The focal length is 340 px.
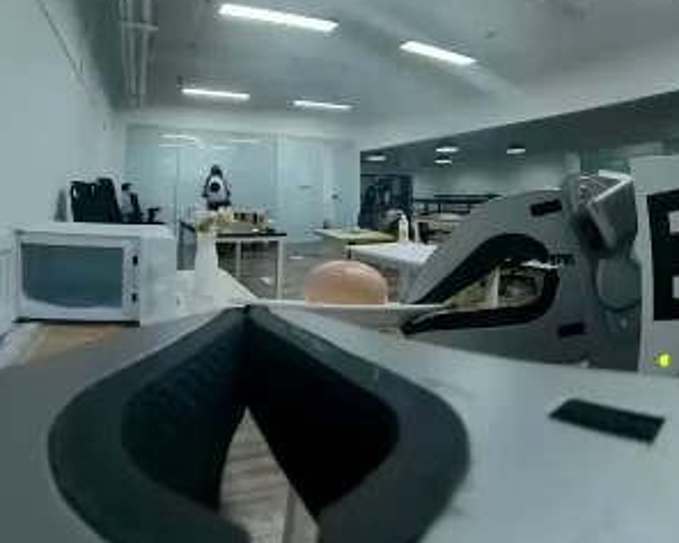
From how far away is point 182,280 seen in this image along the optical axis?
1.332 meters

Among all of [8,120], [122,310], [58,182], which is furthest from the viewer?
[58,182]

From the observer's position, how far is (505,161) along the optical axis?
6444mm

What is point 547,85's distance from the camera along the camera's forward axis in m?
5.678

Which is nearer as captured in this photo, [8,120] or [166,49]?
[8,120]

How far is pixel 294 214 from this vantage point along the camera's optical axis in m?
5.959

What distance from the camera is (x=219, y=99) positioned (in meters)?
5.113

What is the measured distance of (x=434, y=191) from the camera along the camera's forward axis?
6504 millimetres

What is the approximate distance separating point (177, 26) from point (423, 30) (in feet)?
12.158

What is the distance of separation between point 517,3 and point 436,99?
257.3cm

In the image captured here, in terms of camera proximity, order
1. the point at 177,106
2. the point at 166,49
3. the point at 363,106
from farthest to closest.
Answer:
the point at 363,106
the point at 177,106
the point at 166,49

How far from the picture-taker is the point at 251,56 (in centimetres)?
494.7

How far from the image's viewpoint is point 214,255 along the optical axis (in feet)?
3.964

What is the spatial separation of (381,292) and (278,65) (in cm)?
623.3

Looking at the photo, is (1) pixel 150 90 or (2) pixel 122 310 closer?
(2) pixel 122 310

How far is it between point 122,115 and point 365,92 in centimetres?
446.4

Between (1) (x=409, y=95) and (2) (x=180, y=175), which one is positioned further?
(1) (x=409, y=95)

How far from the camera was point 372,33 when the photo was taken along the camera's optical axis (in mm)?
4409

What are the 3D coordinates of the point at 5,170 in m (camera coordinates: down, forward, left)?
(-0.345, 1.074, 1.506)

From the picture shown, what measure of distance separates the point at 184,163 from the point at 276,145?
1.636m

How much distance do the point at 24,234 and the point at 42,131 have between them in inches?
58.88

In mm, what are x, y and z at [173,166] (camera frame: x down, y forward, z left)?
(-1661, 5150, 2748)

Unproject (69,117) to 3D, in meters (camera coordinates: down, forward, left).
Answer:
(-1.124, 2.042, 2.164)
